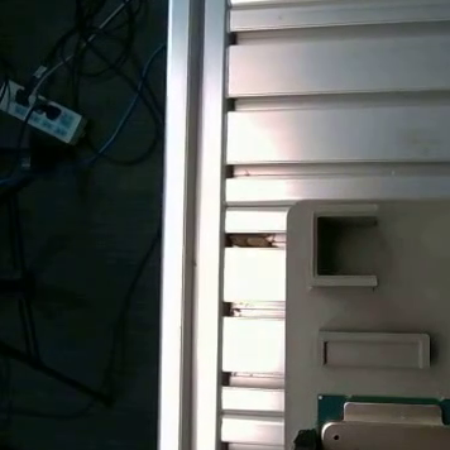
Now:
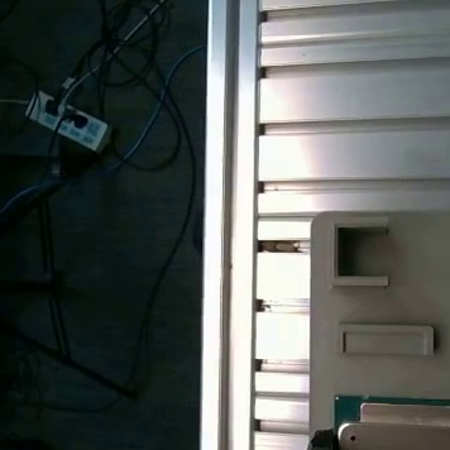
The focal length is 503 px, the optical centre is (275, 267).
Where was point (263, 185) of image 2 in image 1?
[232, 169]
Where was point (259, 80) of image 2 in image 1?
[228, 47]
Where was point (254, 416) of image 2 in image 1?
[221, 438]
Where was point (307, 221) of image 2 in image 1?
[283, 211]
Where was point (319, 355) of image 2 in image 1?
[295, 367]
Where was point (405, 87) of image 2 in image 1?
[397, 56]
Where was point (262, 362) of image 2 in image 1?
[230, 374]
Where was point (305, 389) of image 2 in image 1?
[279, 407]
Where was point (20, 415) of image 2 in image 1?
out of view
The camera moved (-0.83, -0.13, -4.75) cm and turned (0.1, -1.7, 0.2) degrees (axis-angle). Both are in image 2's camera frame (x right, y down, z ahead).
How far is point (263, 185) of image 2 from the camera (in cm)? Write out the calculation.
Match in image 1: (232, 169)
Lens distortion: small
Without the rotation = (232, 169) rotated by (-0.1, 1.7, -0.2) degrees = (247, 170)
Parallax in x = 247 − 263 = -16 px
Pixels from centre = 247 − 275 = -28 px
Depth = (focal length × move right − pixels from centre × move ahead) / parallax = (503 × (-0.83) − (-28) × (-4.75)) / (-16) = (-417.49 − 133) / (-16) = -550.49 / (-16) = 34.4 cm
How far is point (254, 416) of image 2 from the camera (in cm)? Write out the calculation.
Match in image 1: (221, 438)
Lens distortion: small
Without the rotation = (221, 438) rotated by (-0.1, 1.7, -0.2) degrees = (237, 439)
Parallax in y = 439 − 416 = 23 px
Pixels from centre = 439 − 267 = 172 px
Depth = (focal length × move down − pixels from centre × move ahead) / parallax = (503 × (-0.13) − 172 × (-4.75)) / 23 = (-65.39 − (-817)) / 23 = 751.61 / 23 = 32.7 cm
